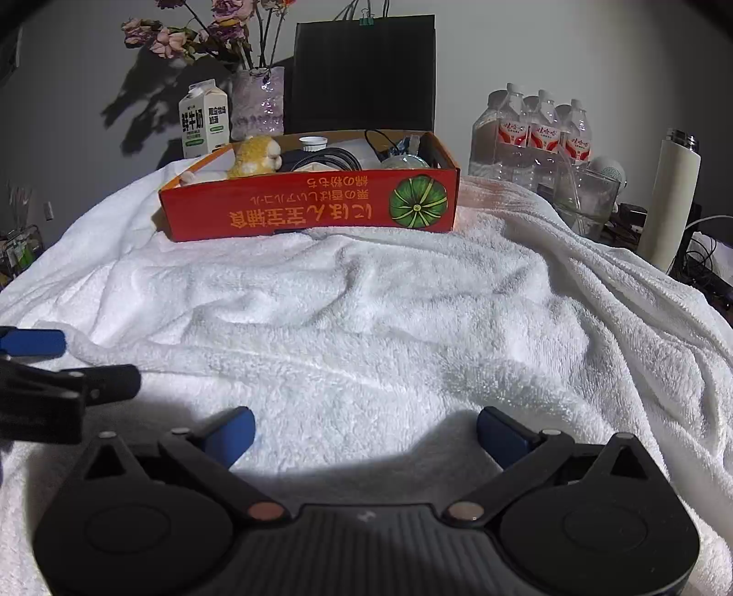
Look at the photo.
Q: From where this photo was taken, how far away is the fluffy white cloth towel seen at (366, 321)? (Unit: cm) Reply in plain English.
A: The depth of the fluffy white cloth towel seen at (366, 321) is 19.7 centimetres.
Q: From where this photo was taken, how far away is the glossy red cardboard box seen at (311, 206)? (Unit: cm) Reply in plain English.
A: The depth of the glossy red cardboard box seen at (311, 206) is 31.9 centimetres.
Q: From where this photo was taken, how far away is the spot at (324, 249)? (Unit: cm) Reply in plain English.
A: The depth of the spot at (324, 249) is 29.8 centimetres.
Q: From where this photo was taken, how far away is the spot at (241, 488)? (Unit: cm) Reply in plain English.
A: The depth of the spot at (241, 488) is 6.2 centimetres.
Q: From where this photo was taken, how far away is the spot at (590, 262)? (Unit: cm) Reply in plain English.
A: The depth of the spot at (590, 262) is 22.4 centimetres.
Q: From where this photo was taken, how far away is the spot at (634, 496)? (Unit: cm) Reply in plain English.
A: The depth of the spot at (634, 496) is 4.8 centimetres.
